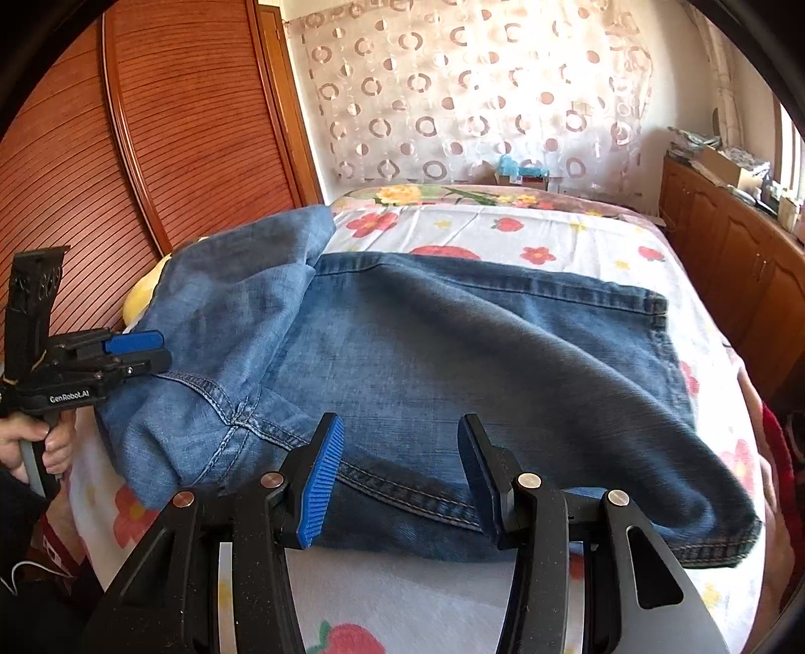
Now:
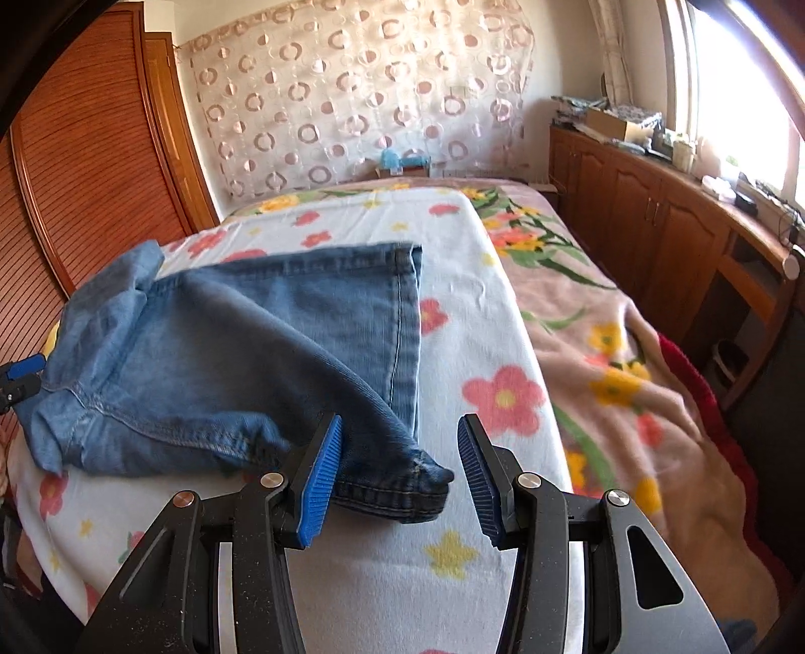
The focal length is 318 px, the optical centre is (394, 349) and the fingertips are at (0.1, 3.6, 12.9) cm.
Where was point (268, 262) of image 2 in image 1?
[508, 274]
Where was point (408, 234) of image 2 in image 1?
[634, 276]
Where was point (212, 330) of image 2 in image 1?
[442, 342]
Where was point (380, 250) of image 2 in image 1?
[638, 295]
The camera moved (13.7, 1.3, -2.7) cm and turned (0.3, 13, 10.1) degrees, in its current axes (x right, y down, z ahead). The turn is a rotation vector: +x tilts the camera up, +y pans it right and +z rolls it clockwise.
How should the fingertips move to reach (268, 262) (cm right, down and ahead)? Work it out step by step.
Same point in image 1: (508, 274)
Lens distortion: too large to triangulate
Estimated depth ≈ 27.2 cm
Right of the camera ≈ -11.7 cm
Down from the camera ≈ -8.1 cm
Offset = (right, down, depth) - fingertips = (-11.7, -8.1, 27.2) - (0.1, 3.6, 12.9) = (-11.8, -11.7, 14.3) cm
Between the fingers? no
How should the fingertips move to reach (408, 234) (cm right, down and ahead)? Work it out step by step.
Same point in image 1: (634, 276)
Lens distortion: too large to triangulate
Estimated depth ≈ 29.3 cm
Right of the camera ≈ 1.4 cm
Down from the camera ≈ -11.0 cm
Offset = (right, down, depth) - fingertips = (1.4, -11.0, 29.3) - (0.1, 3.6, 12.9) = (1.3, -14.6, 16.4) cm
Between the fingers? no
